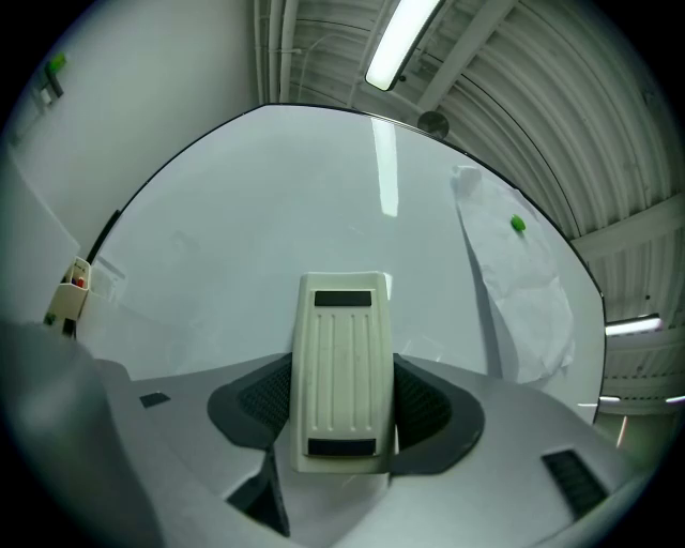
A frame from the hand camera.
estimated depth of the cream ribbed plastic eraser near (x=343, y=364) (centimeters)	7.5
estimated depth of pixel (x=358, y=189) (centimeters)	17.6
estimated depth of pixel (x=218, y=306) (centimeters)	12.1
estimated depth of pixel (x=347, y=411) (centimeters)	6.4
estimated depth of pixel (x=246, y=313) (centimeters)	12.0
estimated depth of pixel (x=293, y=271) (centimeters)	13.4
